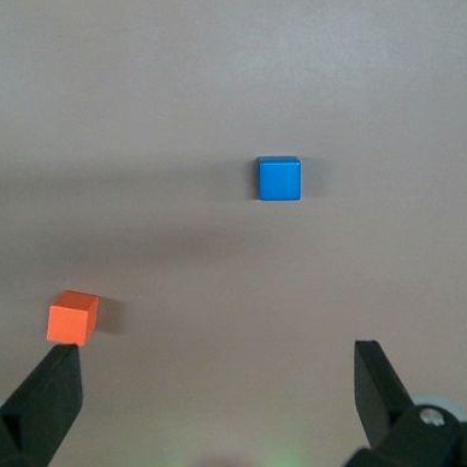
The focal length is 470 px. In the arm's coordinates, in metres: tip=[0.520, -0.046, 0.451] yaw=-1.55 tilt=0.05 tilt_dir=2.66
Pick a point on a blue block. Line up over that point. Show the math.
Blue block: at (278, 171)
Where the gripper would land: (245, 170)
Gap right in the image ≈ 0.041 m
Gap up in the image ≈ 0.005 m
Image right, in the arm's axes = (cos(yaw), sin(yaw)) = (cos(-1.55), sin(-1.55)) = (0.021, -1.000)
Image up, in the arm's axes = (-sin(yaw), cos(yaw)) = (1.000, 0.021)
Move = gap right × image right + gap up × image up = 0.041 × (0.021, -1.000) + 0.005 × (1.000, 0.021) = (0.006, -0.041) m
New position = tip + move = (0.520, -0.046) + (0.006, -0.041) = (0.526, -0.087) m
Distance to move = √(0.006² + (-0.041)²) = 0.041 m
Lined up before the move (within 0.02 m)? 0.041 ≥ 0.02, so no
